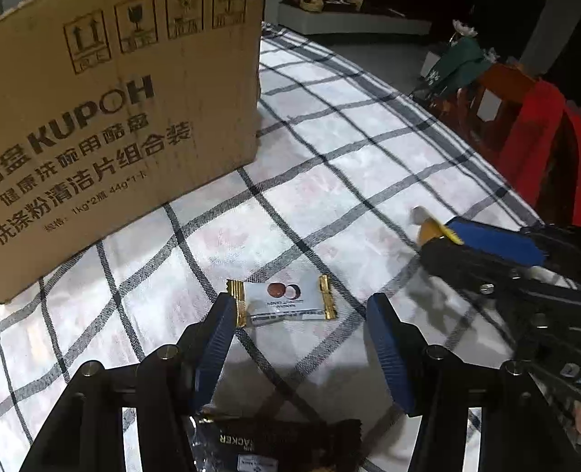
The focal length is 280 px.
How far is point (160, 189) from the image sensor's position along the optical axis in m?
0.162

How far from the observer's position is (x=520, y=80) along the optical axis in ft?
1.054

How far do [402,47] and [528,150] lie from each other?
2.871 m

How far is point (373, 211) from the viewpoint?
191mm

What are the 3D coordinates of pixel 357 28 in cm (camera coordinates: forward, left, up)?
(192.9, -57.2, 183.4)

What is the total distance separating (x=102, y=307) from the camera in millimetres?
136

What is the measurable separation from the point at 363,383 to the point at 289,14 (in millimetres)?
2455

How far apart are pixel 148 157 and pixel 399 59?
9.320 ft

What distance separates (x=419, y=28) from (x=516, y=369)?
3.550 metres

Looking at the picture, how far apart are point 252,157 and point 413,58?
9.819 feet

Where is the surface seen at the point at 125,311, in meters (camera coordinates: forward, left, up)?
(0.137, 0.095, -0.044)

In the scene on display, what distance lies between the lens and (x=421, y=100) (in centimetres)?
42.0

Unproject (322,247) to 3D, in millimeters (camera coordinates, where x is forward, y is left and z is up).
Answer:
(172, -20, -7)

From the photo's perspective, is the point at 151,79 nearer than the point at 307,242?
Yes

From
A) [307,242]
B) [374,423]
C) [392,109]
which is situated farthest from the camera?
[392,109]

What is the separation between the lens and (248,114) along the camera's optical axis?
15.9 centimetres

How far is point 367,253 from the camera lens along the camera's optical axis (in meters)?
0.173

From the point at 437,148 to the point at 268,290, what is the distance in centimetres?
21.8

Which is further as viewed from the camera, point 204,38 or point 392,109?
point 392,109

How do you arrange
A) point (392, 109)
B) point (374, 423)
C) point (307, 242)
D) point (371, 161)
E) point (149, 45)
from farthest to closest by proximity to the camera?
1. point (392, 109)
2. point (371, 161)
3. point (307, 242)
4. point (374, 423)
5. point (149, 45)

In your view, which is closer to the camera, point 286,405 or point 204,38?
point 204,38

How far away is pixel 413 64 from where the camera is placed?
2.130 meters

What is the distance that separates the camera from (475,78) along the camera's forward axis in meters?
0.343
